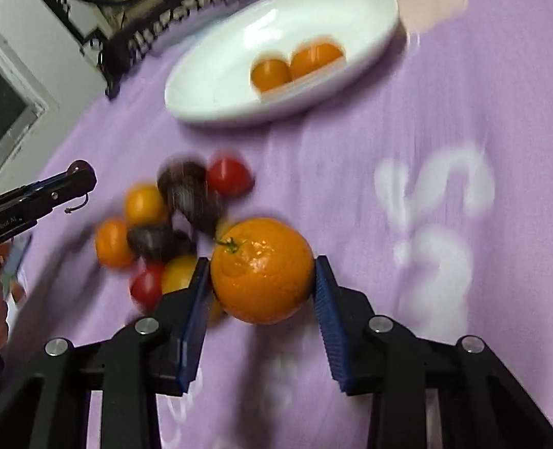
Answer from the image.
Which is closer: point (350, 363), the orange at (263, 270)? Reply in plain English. Between point (350, 363) and the orange at (263, 270), the one closer to the camera is point (350, 363).
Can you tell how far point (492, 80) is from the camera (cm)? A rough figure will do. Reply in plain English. Measured from the camera, point (492, 80) is 16 cm away.
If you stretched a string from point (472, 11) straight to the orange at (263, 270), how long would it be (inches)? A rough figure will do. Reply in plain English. From point (472, 11) to the orange at (263, 270) it is 12 in.
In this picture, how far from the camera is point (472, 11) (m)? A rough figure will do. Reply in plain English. Seen from the camera, point (472, 11) lies at a depth of 0.21 m.
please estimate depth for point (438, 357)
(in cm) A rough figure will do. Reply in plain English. In camera coordinates, point (438, 357) has a depth of 7 cm.
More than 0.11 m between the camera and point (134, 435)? nope
